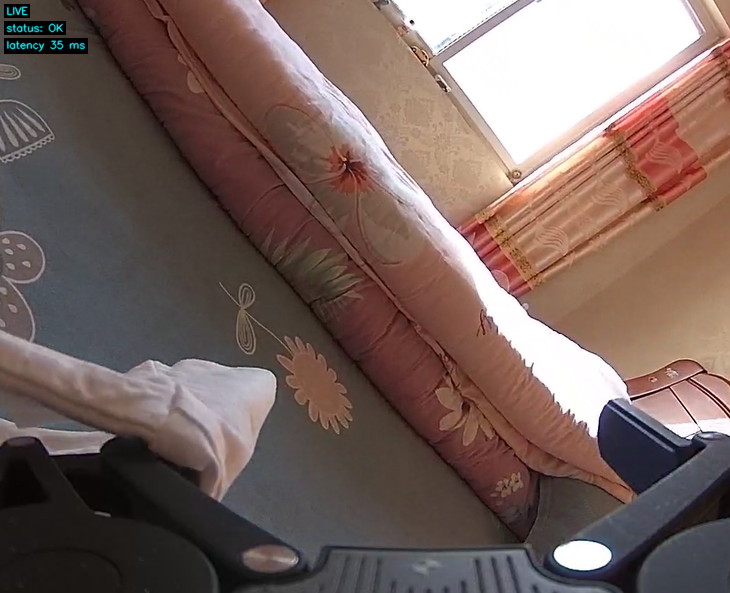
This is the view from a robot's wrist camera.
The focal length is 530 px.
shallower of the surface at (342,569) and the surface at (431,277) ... surface at (342,569)
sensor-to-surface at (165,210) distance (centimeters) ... 65.3
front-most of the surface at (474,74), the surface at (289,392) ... surface at (289,392)
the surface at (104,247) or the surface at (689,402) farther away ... surface at (689,402)
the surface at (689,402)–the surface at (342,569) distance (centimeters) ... 171.4
